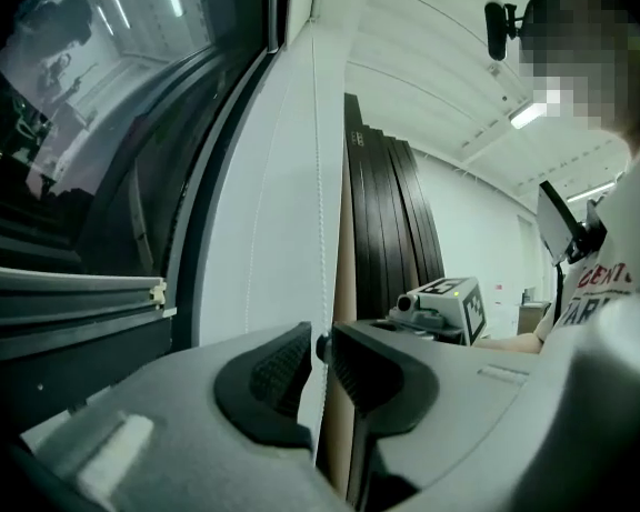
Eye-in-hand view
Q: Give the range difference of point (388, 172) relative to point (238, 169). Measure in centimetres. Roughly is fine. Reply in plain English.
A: Depth difference is 26 centimetres.
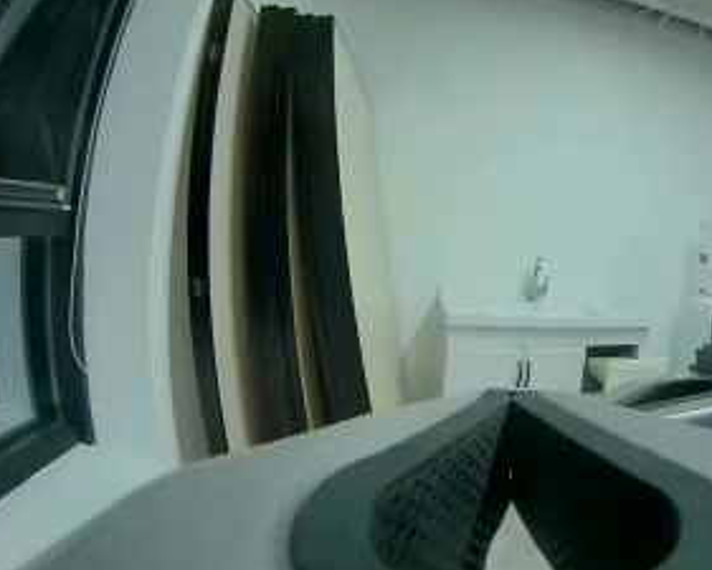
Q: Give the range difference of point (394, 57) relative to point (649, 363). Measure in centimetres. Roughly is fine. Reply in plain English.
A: Depth difference is 42 centimetres.
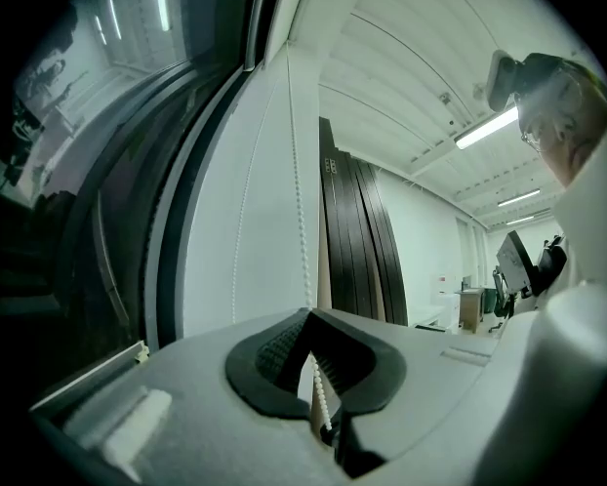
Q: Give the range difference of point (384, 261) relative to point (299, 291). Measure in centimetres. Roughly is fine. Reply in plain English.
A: Depth difference is 28 centimetres.
